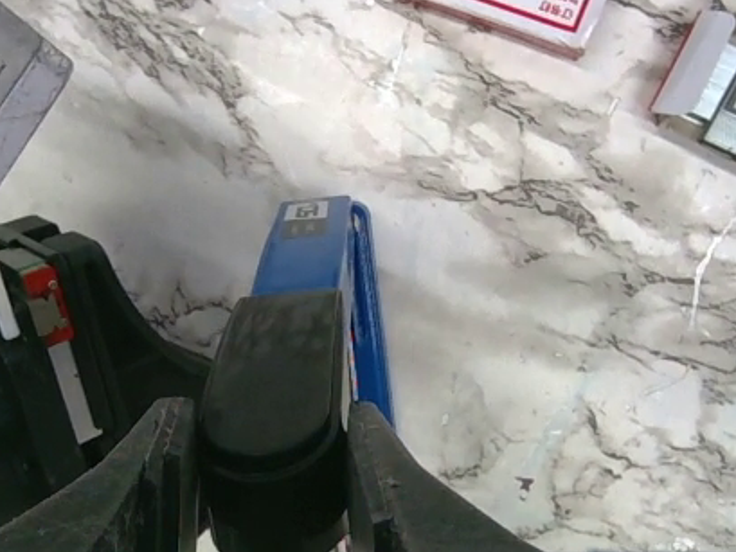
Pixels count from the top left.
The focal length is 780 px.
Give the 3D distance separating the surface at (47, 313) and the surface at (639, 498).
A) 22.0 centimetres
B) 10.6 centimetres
A) 22.0 centimetres

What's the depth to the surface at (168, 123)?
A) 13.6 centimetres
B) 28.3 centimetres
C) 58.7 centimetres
B) 28.3 centimetres

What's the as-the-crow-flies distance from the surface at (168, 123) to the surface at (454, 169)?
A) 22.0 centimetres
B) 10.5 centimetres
B) 10.5 centimetres

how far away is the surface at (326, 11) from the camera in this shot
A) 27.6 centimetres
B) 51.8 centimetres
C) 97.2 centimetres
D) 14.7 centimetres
A) 27.6 centimetres

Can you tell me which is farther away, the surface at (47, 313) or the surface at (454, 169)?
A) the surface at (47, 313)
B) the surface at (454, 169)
B) the surface at (454, 169)

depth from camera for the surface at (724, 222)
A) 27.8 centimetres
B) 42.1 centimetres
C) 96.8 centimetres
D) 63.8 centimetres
A) 27.8 centimetres

